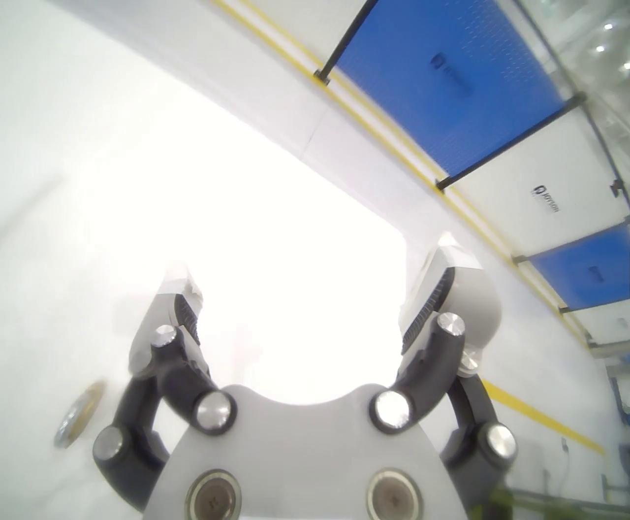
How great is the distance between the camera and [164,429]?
20.1 centimetres

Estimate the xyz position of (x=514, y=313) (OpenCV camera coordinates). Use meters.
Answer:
(1.849, 0.571, 2.091)

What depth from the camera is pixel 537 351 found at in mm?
2103

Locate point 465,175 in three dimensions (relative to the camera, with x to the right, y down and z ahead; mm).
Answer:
(1331, -659, 2020)

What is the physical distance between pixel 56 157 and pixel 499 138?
7.772 feet

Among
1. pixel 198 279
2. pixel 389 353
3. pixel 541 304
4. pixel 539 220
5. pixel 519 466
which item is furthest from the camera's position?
pixel 541 304

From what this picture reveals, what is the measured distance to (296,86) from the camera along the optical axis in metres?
1.542

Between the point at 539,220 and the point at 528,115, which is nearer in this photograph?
the point at 528,115

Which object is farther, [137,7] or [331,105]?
[331,105]

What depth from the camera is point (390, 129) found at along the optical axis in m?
1.925

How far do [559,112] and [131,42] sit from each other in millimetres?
2587

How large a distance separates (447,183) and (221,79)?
1.936 metres

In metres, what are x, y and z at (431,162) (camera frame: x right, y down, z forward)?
(1.037, -0.776, 2.037)

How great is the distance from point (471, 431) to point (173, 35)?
1820 mm

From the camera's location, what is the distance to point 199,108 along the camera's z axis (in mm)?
350

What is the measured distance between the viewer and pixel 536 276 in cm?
256.6

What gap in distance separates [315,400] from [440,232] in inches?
74.65

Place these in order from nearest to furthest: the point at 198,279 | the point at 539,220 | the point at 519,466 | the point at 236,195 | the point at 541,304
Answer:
the point at 198,279 < the point at 236,195 < the point at 519,466 < the point at 539,220 < the point at 541,304

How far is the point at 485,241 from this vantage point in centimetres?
228.7

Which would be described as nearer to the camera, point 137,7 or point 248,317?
point 248,317

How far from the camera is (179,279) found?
105 millimetres

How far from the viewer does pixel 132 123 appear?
11.37 inches

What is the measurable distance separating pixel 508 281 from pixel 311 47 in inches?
105.83
